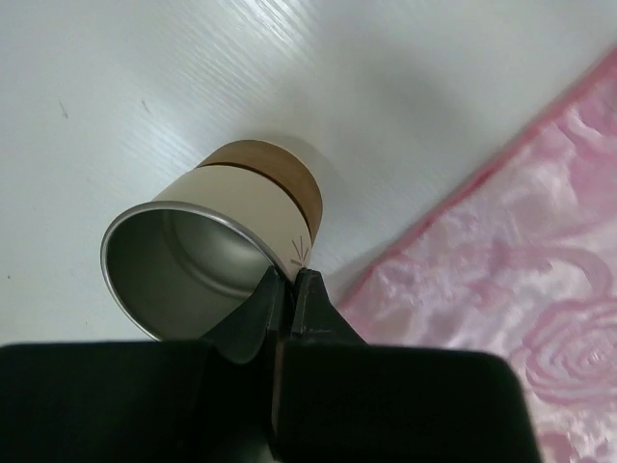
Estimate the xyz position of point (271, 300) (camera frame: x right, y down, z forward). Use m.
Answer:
(-0.011, 0.019, 0.108)

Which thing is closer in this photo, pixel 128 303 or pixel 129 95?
pixel 128 303

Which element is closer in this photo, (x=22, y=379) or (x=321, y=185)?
(x=22, y=379)

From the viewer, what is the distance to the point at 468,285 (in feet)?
0.814

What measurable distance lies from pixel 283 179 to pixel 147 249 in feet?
0.215

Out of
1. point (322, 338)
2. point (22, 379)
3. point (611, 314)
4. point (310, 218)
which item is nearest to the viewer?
point (22, 379)

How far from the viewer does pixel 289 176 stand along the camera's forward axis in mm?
174

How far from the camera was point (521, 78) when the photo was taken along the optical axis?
19.1cm

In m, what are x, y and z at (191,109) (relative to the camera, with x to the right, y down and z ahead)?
(-0.065, -0.070, 0.209)

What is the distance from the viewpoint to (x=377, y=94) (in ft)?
0.656

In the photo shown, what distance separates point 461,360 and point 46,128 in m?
0.261

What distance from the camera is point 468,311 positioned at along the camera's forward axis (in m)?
0.259

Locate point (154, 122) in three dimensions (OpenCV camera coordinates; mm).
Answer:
(-87, -64, 214)

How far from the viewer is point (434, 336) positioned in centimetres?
27.2

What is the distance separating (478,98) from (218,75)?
13.8cm

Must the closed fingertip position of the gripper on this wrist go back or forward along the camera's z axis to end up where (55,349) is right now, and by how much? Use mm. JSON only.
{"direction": "back", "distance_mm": 116}

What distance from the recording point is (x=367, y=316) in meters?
0.258

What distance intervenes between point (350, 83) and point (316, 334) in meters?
0.155

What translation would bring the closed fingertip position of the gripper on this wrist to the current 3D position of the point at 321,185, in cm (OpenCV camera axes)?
(1.4, -4.6, 7.7)

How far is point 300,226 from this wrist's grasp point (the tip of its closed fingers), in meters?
0.021

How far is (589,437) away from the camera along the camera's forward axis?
0.318 m

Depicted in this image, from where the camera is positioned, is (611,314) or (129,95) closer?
(129,95)

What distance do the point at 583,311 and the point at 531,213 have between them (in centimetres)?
9.4

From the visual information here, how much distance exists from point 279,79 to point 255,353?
0.166 m

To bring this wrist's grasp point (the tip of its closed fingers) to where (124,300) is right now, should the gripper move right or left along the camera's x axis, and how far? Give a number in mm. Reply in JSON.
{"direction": "left", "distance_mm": 67}

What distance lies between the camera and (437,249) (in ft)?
0.776

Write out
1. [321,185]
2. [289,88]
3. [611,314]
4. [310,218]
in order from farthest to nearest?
[611,314] > [321,185] > [289,88] > [310,218]
